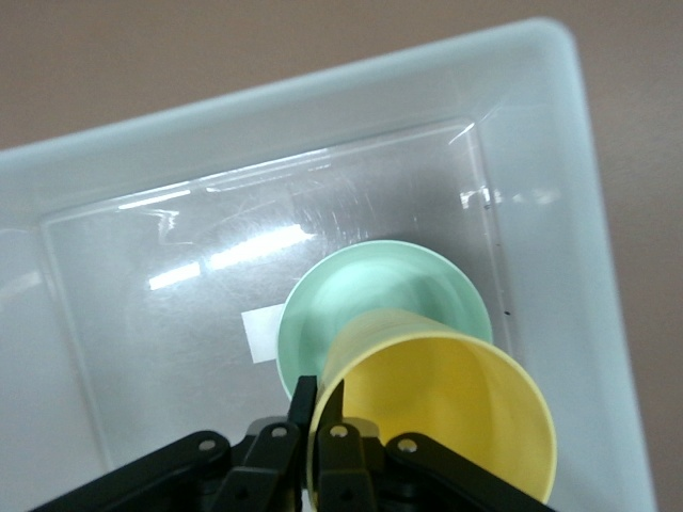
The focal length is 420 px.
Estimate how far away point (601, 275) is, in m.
0.175
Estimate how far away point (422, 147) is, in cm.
26.5
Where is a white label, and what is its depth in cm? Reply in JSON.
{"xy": [261, 334], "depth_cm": 27.8}
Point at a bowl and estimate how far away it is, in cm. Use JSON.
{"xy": [363, 300], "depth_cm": 25.6}
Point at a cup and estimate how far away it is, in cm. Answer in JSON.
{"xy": [448, 417], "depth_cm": 19.8}
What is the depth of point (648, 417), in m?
0.276
